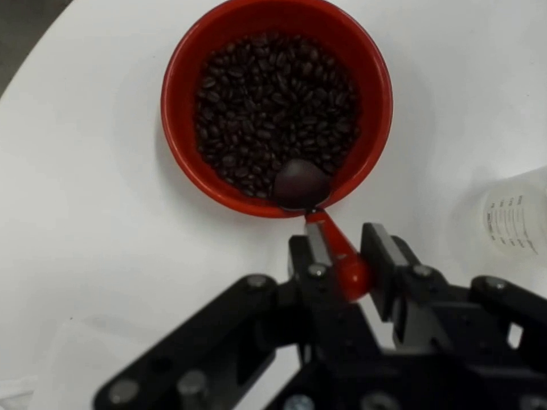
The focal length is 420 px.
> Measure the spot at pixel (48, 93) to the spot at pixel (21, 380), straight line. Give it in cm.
Somewhere around 23.3 centimetres.
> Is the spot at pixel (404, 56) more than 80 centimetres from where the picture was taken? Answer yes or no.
no
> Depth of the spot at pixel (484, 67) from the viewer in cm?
About 35.3 centimetres from the camera.
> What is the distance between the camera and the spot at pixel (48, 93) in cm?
It's about 34.3 centimetres away.
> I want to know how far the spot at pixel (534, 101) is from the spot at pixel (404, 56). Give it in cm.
Around 11.3 centimetres.
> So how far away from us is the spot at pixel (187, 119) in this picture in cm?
Estimated at 31.8 centimetres.
